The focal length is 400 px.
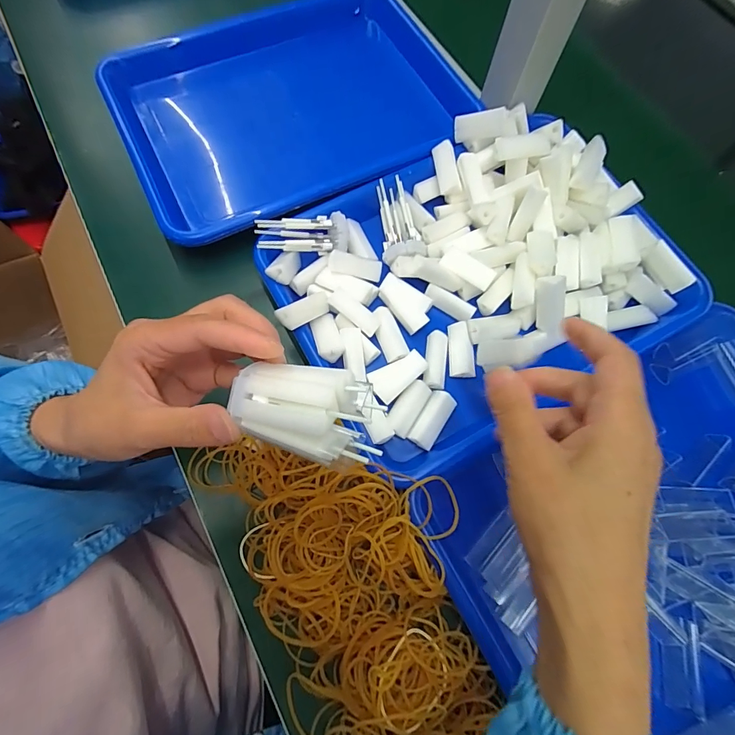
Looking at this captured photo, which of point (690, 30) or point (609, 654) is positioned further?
point (690, 30)

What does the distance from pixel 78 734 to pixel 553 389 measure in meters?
0.300

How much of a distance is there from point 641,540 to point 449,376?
0.610 feet

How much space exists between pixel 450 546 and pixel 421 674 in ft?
0.257

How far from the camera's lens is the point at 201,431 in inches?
7.56

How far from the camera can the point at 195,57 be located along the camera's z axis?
1.387 feet

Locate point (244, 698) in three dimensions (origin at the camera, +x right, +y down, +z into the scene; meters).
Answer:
(-0.109, 0.296, 0.353)

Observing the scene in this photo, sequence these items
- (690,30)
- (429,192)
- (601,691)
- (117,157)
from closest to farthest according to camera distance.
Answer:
(601,691)
(429,192)
(117,157)
(690,30)

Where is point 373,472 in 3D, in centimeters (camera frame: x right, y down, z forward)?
(0.4, 7.3, 27.5)

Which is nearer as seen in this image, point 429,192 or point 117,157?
point 429,192

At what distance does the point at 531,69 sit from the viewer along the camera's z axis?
0.357 metres

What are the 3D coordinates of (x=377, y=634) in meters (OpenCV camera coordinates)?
(0.007, 0.170, 0.251)

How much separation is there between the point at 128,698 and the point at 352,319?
274 mm

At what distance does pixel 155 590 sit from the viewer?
0.968 ft

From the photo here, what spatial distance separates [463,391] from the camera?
324mm

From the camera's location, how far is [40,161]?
613mm

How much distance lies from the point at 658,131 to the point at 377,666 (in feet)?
4.253

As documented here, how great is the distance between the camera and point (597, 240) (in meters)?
0.339

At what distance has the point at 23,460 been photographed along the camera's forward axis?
241 millimetres

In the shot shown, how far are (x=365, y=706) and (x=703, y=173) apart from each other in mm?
1316

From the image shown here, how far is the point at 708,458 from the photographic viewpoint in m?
0.311

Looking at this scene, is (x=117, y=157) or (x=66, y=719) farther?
(x=117, y=157)

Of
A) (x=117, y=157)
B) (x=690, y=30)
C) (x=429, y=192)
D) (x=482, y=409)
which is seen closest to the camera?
(x=482, y=409)
